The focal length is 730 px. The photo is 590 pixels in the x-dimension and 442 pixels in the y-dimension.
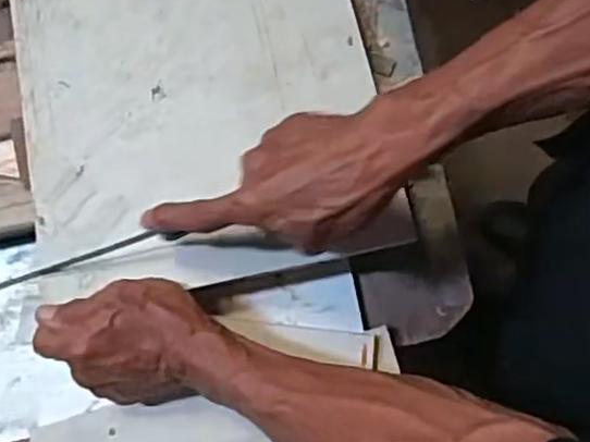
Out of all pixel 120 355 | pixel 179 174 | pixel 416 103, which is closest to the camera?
pixel 416 103

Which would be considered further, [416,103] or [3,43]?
[3,43]

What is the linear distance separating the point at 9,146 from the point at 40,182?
55 millimetres

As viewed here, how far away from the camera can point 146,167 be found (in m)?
0.535

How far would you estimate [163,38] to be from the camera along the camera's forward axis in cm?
55.2

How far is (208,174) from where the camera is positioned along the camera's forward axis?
53.1 centimetres

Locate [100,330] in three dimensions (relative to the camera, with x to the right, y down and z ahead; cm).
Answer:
(-11.9, 6.6, 47.3)

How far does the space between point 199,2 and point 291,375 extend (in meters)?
0.295

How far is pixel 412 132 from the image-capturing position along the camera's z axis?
0.388 meters

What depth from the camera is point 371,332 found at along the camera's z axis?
0.538m

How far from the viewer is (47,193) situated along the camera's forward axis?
0.536m

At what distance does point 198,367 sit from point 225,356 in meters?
0.024

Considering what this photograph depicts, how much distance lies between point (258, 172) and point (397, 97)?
3.60 inches

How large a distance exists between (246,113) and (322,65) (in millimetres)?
68

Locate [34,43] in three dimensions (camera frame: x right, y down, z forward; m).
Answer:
(-0.199, -0.138, 0.561)

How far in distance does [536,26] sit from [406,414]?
211 mm

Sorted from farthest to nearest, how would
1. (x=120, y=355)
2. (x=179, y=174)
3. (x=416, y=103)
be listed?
(x=179, y=174) → (x=120, y=355) → (x=416, y=103)

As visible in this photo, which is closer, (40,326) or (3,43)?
(40,326)

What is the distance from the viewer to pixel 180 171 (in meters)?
0.534

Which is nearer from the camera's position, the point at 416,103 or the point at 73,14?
the point at 416,103

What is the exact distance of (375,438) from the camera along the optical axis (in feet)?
1.224

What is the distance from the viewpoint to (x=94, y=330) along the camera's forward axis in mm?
475

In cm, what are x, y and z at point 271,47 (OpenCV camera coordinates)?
(-1.8, -13.5, 55.1)
